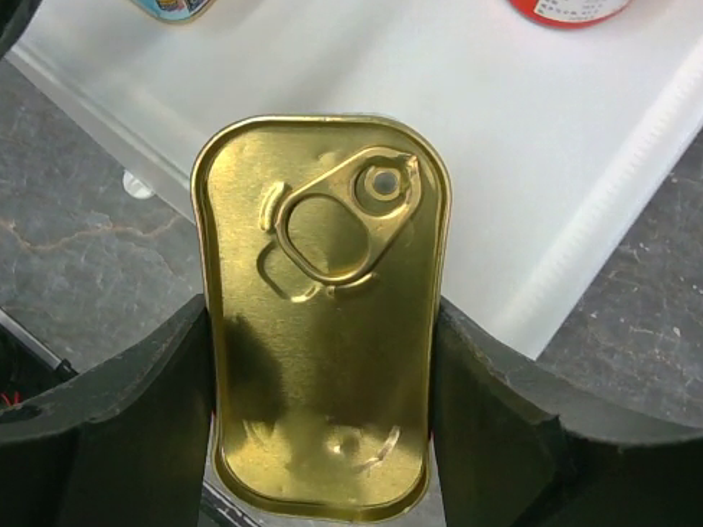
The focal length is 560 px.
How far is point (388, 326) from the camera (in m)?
0.131
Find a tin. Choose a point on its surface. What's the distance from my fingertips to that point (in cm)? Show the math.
Where the fingertips would meet: pixel (321, 313), depth ≈ 14.9 cm
Tin: pixel (323, 212), depth ≈ 12.6 cm
Forward = object depth - fingertip depth = 12.6 - 14.9 = -2.3 cm
Right of the fingertips ≈ 0.1 cm
Down from the fingertips ≈ -2.5 cm
Straight-line distance = √(forward² + right² + down²) = √((-2.3)² + 0.1² + (-2.5)²) = 3.4 cm
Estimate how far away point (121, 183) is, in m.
0.544
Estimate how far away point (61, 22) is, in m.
0.236
